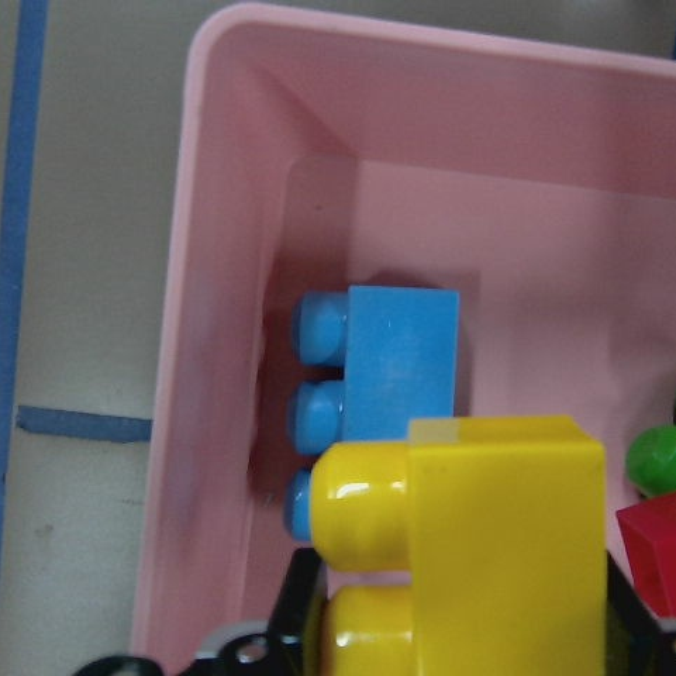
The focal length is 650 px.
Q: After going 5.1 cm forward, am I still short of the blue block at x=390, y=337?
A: yes
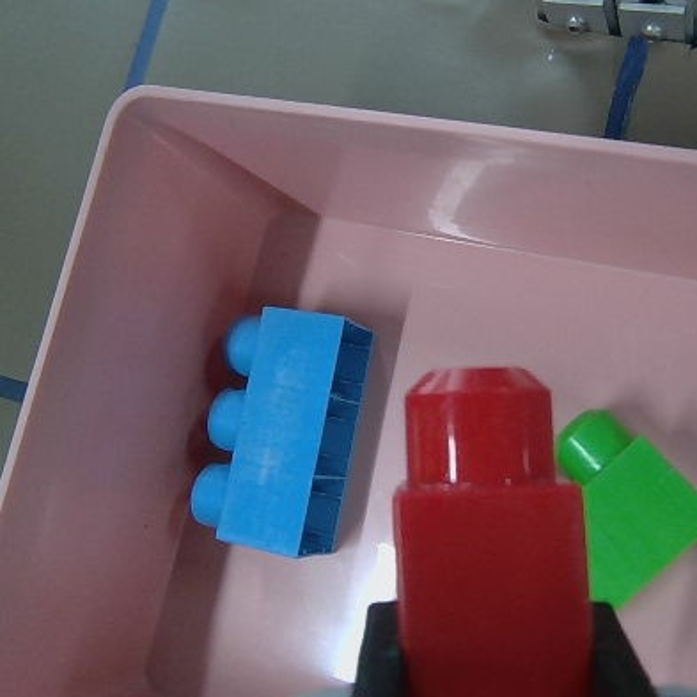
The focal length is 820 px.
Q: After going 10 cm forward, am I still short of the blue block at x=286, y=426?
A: yes
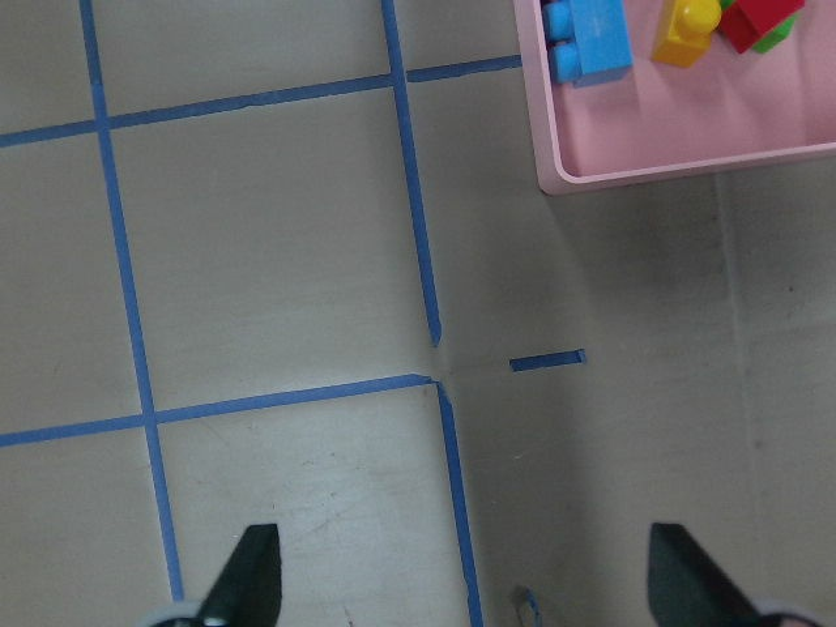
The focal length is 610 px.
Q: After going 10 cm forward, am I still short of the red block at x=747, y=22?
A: yes
